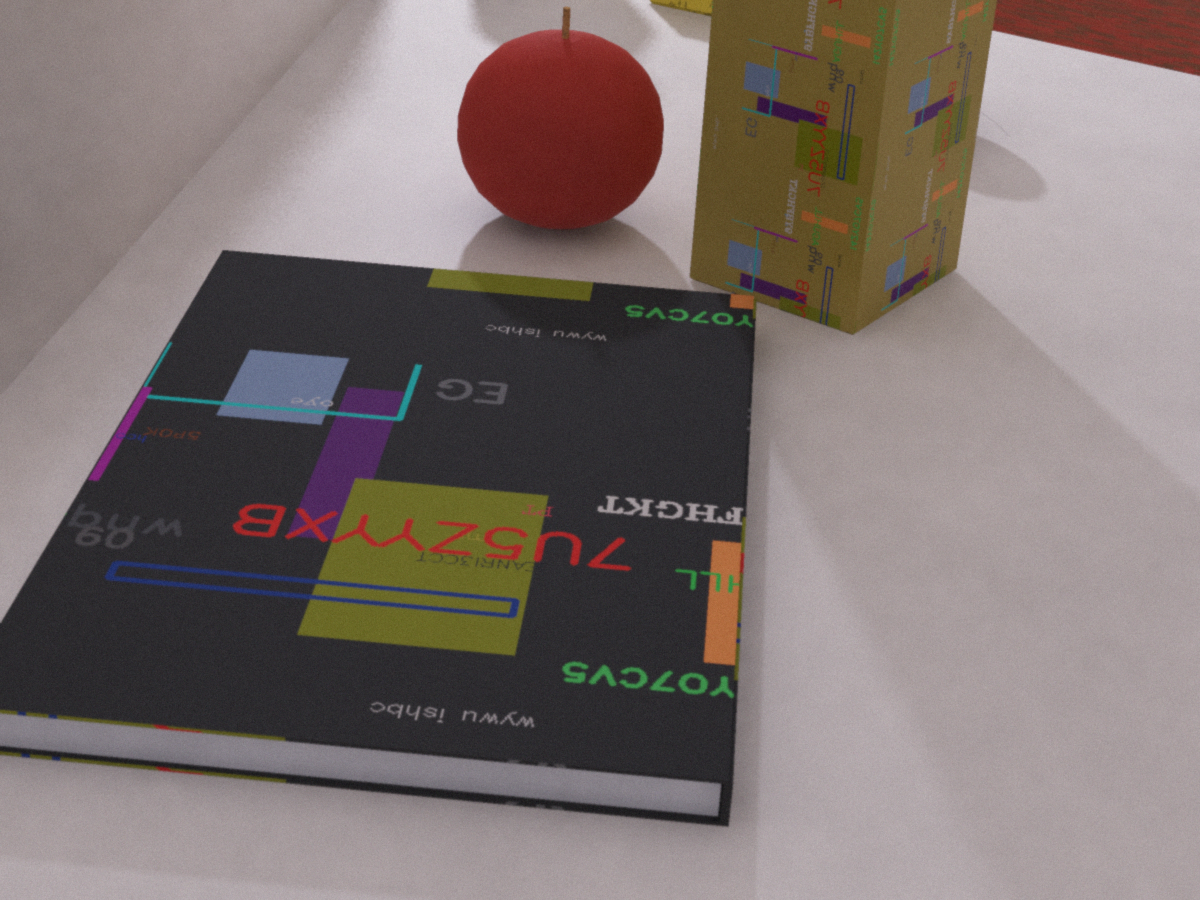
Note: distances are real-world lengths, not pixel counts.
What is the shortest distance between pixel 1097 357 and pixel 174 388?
28.4 cm

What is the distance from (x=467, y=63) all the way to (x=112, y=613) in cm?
43.6

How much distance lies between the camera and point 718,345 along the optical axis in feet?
2.088

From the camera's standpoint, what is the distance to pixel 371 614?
19.73 inches

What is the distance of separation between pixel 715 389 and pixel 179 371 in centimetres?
15.1

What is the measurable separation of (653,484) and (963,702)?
0.104m

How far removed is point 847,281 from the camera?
0.669 m

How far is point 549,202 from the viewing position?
708 millimetres

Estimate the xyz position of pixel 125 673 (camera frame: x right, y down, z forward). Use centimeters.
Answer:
(-10.5, 4.9, 47.5)

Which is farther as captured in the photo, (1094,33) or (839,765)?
(1094,33)

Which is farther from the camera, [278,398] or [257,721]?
[278,398]

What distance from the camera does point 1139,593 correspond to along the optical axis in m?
0.552

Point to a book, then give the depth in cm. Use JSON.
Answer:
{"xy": [410, 545], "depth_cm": 52.9}

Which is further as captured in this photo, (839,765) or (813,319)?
(813,319)

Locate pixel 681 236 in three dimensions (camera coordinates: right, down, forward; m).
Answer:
(0.028, -0.073, 0.737)

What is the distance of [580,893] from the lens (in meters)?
0.438

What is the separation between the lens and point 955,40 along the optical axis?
0.665m

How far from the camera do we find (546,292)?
0.662m
